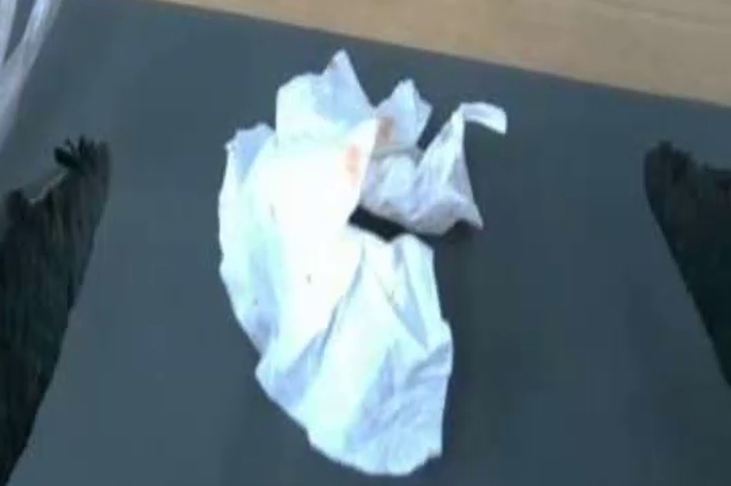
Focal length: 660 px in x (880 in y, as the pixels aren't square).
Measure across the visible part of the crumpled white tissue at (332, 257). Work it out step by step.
Real size ~ 6.0 cm
Opposite edges: (219, 235), (435, 278)
Size in pixels = sqrt((435 - 219)**2 + (278 - 235)**2) = 220 px
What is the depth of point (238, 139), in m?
0.200
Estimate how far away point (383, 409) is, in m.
0.160
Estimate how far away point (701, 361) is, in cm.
18.5
